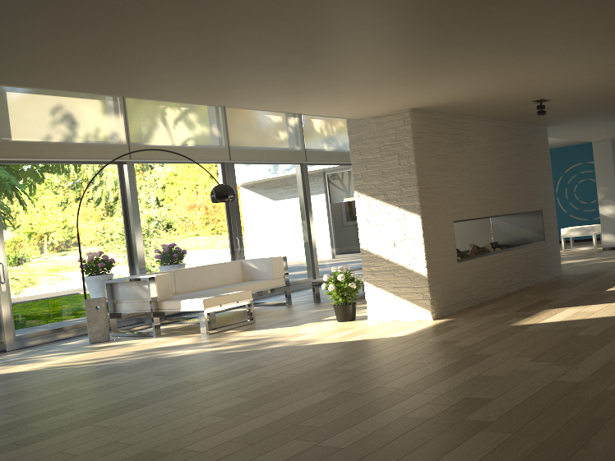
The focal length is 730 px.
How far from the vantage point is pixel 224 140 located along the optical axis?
34.9 feet

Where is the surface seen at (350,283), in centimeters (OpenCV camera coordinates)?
(43, 53, 723)

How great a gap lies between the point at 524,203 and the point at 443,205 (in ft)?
6.99

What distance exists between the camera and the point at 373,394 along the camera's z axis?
408 centimetres

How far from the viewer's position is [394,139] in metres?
6.84

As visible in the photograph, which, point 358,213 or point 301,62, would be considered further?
point 358,213

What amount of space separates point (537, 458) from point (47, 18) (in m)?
2.63

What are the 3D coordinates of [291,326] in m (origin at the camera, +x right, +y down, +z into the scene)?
(-0.16, 0.98, 7.37)

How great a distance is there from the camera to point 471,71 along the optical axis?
5289 millimetres

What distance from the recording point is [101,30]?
3.29m

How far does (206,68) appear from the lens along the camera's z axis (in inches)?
167

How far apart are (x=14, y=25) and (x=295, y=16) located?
1.25 metres

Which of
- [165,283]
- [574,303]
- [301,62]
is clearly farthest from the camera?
[165,283]

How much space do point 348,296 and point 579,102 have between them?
3.13m

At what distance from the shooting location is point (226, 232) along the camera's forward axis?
34.7ft

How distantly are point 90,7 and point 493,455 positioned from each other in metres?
2.41

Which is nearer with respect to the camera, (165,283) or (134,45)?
(134,45)

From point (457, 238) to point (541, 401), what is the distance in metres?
13.1

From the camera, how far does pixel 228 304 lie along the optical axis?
7692 mm

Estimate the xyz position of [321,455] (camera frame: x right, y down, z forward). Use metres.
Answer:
(0.06, 0.95, 3.06)

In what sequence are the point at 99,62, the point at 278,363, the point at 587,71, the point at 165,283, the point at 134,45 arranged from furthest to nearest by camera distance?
the point at 165,283, the point at 587,71, the point at 278,363, the point at 99,62, the point at 134,45

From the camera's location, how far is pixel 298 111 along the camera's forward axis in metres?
6.14

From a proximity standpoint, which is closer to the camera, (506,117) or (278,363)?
(278,363)
